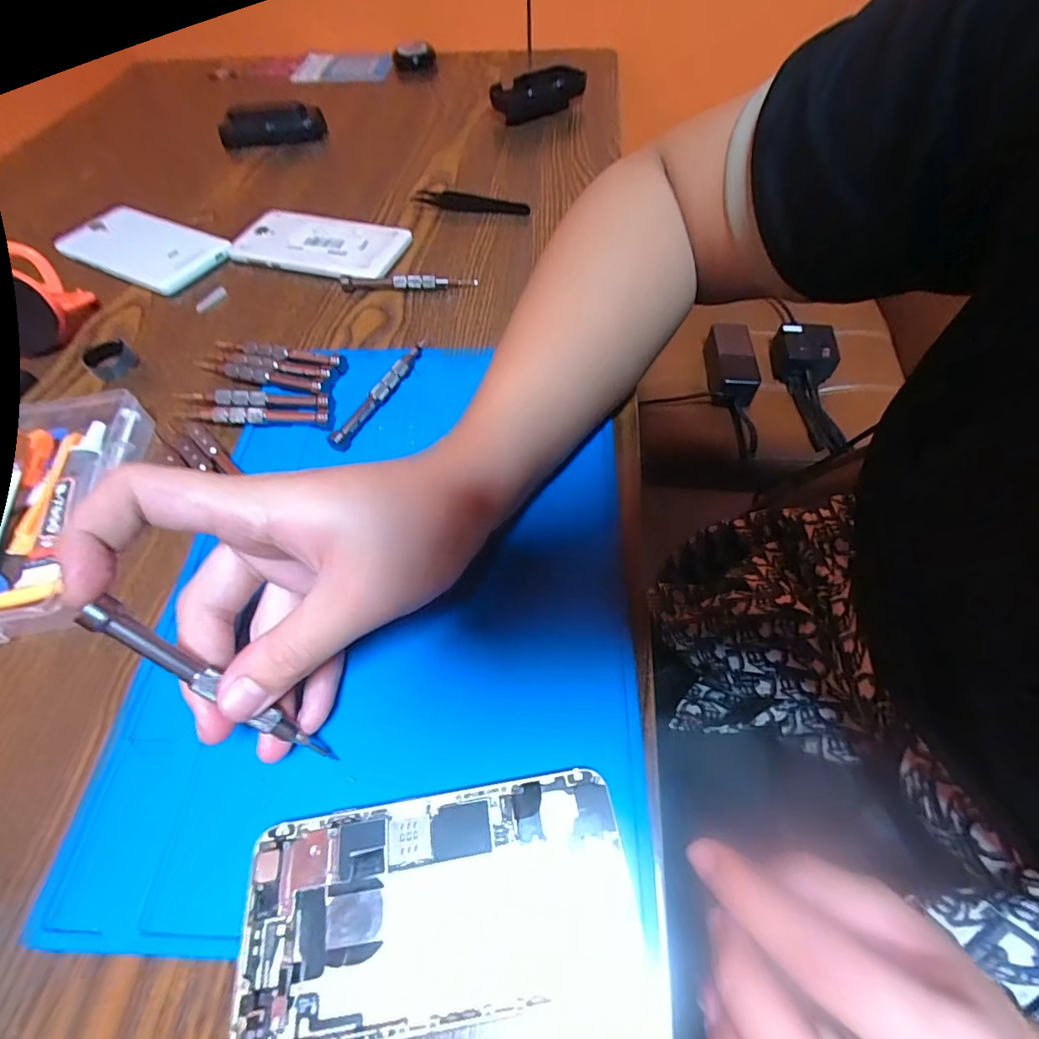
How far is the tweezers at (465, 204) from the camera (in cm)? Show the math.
Edges: (414, 195), (530, 213)
True span across the line of sight ≈ 10.6 cm
Span in the image = √((530 − 414)² + (213 − 195)²) = 117 px
Focal length ≈ 490 px
Depth = focal length × true span ÷ span in the image = 490 × 10.6 ÷ 117 = 44.4 cm
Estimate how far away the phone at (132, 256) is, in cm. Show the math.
Edges: (54, 243), (230, 245)
True span across the line of sight ≈ 15.4 cm
Span in the image = √((230 − 54)² + (245 − 243)²) = 176 px
Depth = focal length × true span ÷ span in the image = 490 × 15.4 ÷ 176 = 42.9 cm
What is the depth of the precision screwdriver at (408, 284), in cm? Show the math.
Edges: (339, 283), (478, 282)
True span across the line of sight ≈ 10.8 cm
Span in the image = √((478 − 339)² + (283 − 282)²) = 139 px
Depth = focal length × true span ÷ span in the image = 490 × 10.8 ÷ 139 = 38.1 cm
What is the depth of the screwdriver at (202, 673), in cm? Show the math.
Edges: (83, 607), (335, 756)
True span across the line of sight ≈ 11.0 cm
Span in the image = √((335 − 83)² + (756 − 607)²) = 293 px
Depth = focal length × true span ÷ span in the image = 490 × 11.0 ÷ 293 = 18.4 cm
